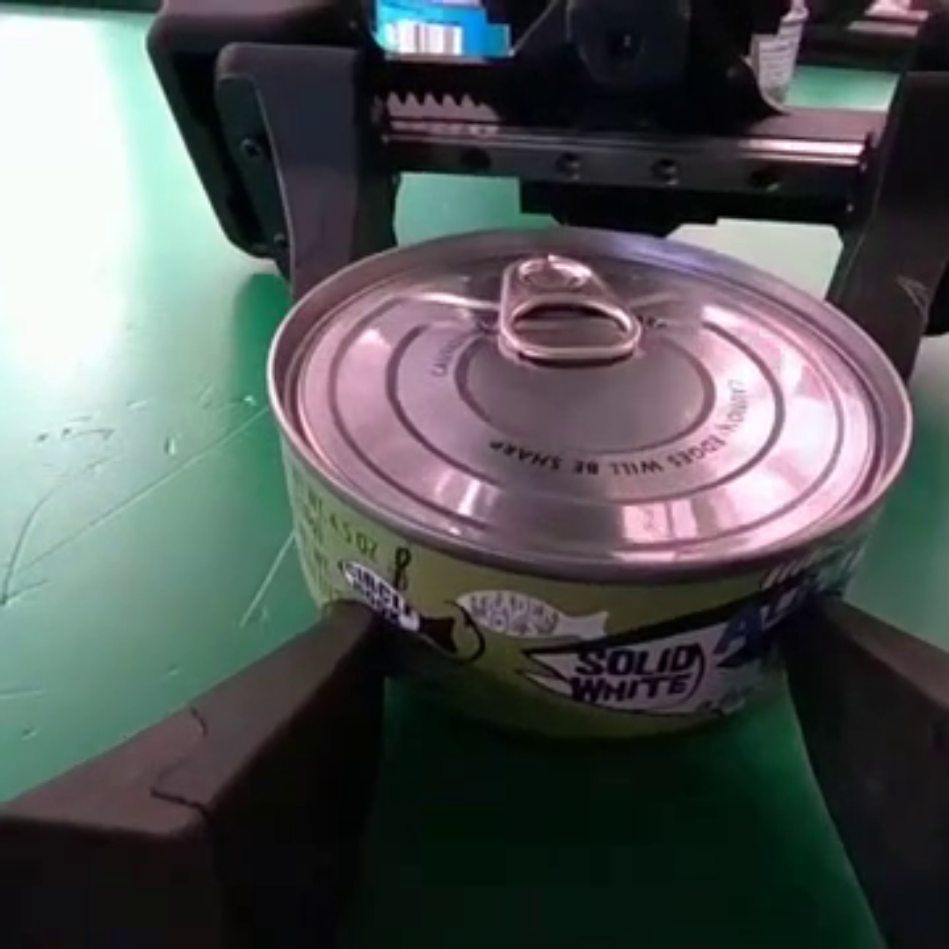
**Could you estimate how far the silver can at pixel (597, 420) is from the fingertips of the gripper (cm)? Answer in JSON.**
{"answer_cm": 2.7}

